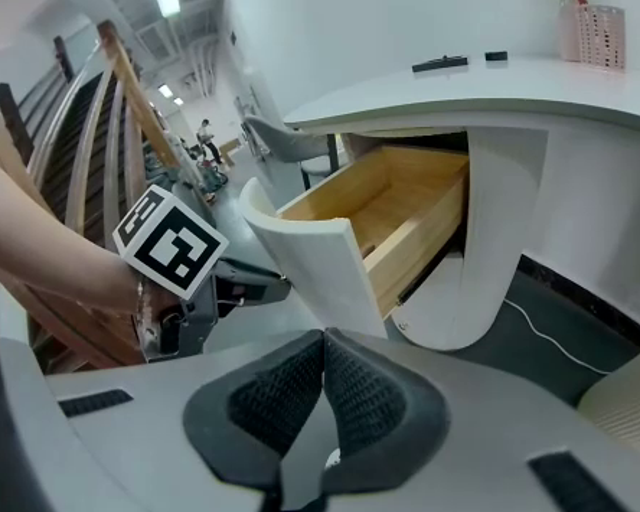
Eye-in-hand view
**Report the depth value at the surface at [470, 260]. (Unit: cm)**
Depth: 34.9 cm.

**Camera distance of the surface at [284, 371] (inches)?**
3.2 in from the camera.

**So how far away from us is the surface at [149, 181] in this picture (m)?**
It's about 1.378 m away.

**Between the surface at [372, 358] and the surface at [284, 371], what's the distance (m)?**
I'd say 0.033 m.

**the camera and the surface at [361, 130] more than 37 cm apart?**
No

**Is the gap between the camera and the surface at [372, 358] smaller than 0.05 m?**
No

